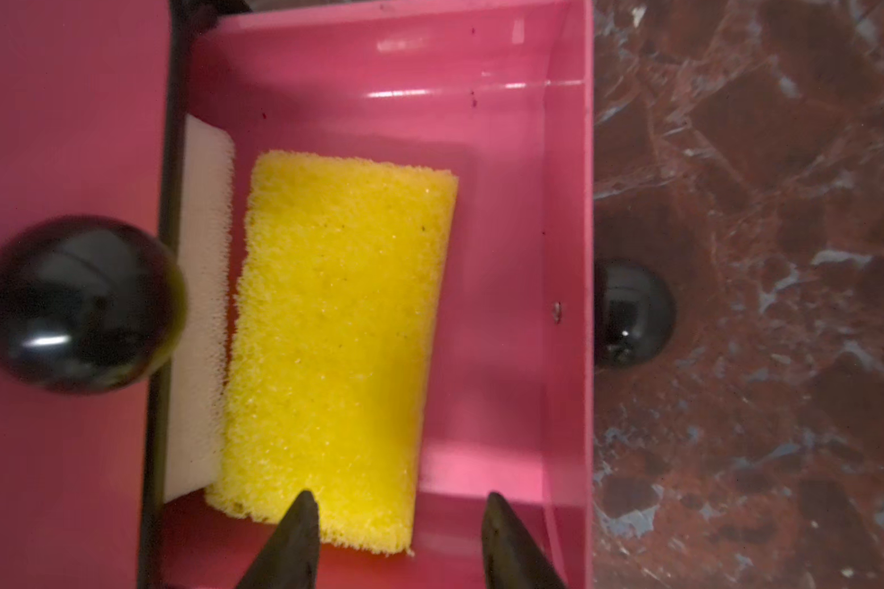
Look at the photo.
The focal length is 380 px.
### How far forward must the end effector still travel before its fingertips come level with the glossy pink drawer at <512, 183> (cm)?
7.7 cm

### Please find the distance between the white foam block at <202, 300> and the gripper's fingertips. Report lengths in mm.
81 mm

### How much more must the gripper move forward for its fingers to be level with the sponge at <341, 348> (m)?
0.042 m

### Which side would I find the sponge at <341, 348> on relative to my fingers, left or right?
left

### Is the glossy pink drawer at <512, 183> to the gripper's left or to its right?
right

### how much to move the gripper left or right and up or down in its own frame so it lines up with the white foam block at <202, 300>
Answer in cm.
left by 6.1 cm / up by 3.2 cm

